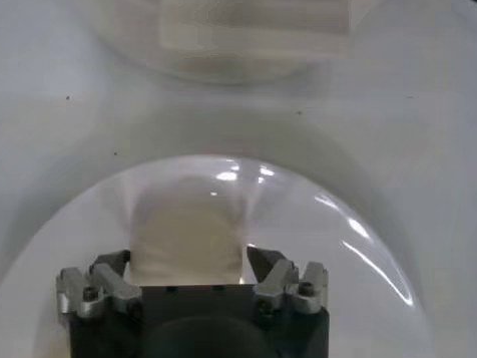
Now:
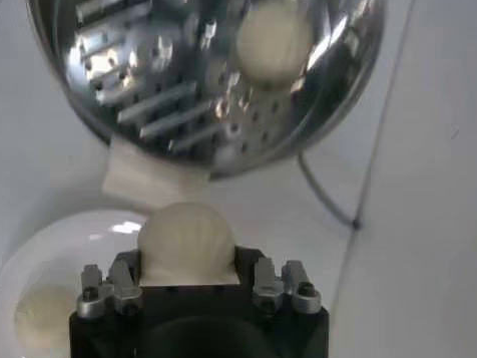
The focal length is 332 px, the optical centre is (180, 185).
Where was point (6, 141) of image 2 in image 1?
out of view
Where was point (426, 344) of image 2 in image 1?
out of view
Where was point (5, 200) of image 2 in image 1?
out of view
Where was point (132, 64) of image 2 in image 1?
out of view
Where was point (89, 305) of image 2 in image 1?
on the gripper
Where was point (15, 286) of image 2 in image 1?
[21, 339]
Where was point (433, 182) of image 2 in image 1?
out of view
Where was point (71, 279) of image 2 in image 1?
hidden
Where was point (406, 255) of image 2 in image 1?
out of view
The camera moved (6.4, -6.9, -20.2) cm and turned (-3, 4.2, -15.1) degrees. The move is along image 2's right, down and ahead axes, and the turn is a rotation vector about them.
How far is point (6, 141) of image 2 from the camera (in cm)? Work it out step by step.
In image 1: out of view, so can't triangulate
Depth by eye ~ 44.6 cm
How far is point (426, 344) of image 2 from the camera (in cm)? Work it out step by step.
In image 1: out of view, so can't triangulate
Depth by eye ~ 33.4 cm
